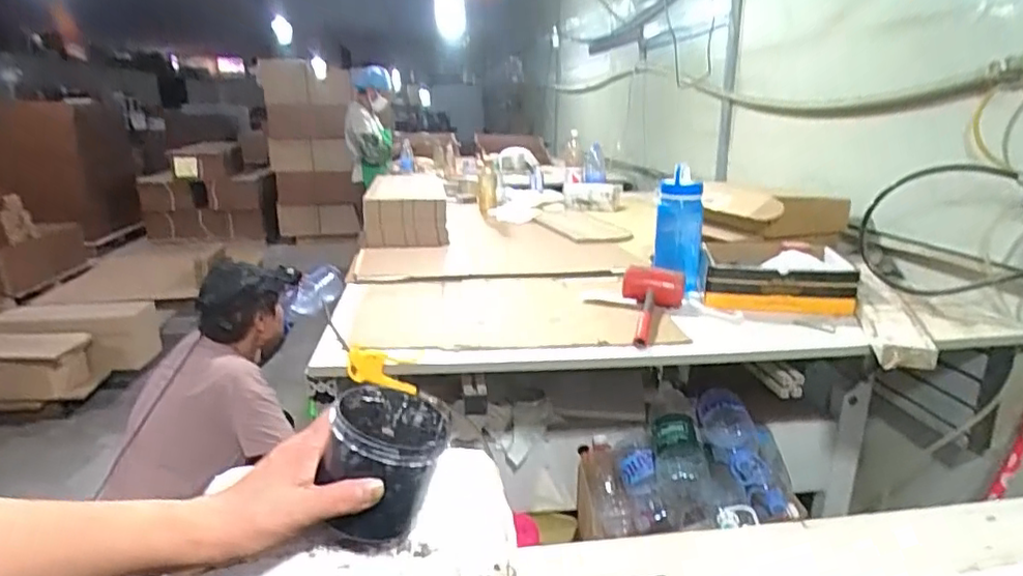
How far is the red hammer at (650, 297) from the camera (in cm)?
122.7
